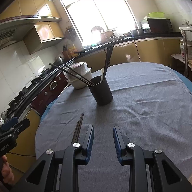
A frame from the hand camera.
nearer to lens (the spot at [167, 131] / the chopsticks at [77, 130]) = the spot at [167, 131]
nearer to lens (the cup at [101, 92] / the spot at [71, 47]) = the cup at [101, 92]
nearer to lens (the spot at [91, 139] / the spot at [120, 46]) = the spot at [91, 139]
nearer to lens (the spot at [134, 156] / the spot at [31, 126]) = the spot at [134, 156]
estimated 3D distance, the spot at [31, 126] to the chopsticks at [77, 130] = 39 centimeters
